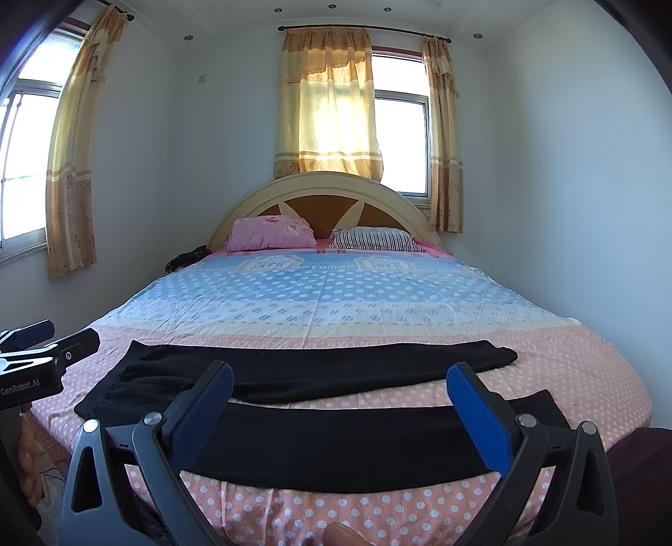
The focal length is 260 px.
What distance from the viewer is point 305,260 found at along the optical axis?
136.2 cm

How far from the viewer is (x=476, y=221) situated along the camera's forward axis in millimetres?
1985

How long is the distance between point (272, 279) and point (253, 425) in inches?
29.88

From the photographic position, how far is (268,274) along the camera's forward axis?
109.9cm

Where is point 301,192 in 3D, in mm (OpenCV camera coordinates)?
(-294, -757, 1920)

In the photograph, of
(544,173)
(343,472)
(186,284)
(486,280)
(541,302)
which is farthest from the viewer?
(541,302)

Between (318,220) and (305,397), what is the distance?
69.24 inches

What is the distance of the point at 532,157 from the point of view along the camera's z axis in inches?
52.83

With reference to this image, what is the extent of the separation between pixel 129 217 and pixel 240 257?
1084mm

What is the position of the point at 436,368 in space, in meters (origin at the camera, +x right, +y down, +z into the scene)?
(0.182, 0.149, 0.442)

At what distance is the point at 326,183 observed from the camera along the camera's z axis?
1897mm

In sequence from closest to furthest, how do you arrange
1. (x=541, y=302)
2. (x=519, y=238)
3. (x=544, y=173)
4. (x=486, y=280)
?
(x=486, y=280) < (x=544, y=173) < (x=541, y=302) < (x=519, y=238)

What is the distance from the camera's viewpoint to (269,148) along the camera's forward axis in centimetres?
186.0

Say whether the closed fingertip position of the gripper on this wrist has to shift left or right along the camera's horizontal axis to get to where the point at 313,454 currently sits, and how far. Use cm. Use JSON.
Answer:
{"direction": "left", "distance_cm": 3.2}

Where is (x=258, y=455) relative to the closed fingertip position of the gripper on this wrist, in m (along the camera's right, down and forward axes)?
(-0.104, 0.179, 0.142)

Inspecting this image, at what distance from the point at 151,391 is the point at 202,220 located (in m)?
2.043

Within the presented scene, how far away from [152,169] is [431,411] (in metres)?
2.506

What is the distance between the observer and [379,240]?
1716mm

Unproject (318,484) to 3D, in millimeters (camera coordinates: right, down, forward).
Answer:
(-24, 229, 238)

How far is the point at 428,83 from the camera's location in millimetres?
1665

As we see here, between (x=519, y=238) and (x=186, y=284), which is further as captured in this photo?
(x=519, y=238)

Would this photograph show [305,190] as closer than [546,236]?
No

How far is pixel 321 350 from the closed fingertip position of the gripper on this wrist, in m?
0.405

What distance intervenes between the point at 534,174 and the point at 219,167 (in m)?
2.560

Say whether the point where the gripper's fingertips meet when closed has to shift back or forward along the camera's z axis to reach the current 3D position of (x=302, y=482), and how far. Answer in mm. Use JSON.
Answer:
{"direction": "forward", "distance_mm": 111}

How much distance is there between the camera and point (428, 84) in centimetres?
166.0

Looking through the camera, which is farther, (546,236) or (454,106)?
(454,106)
